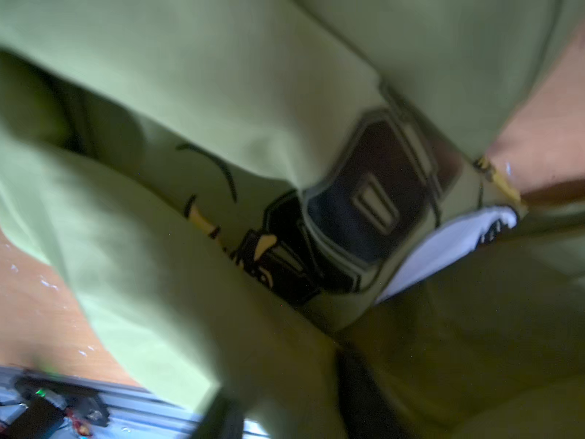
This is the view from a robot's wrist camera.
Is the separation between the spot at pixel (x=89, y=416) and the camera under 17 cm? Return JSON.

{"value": false}

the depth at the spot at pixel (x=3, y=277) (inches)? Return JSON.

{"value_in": 12.8}

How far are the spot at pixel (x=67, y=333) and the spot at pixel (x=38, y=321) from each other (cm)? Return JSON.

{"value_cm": 5.1}

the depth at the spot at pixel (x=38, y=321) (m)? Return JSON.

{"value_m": 0.347}

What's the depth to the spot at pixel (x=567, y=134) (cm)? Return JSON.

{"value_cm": 12.5}

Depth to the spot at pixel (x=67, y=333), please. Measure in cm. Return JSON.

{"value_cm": 33.8}

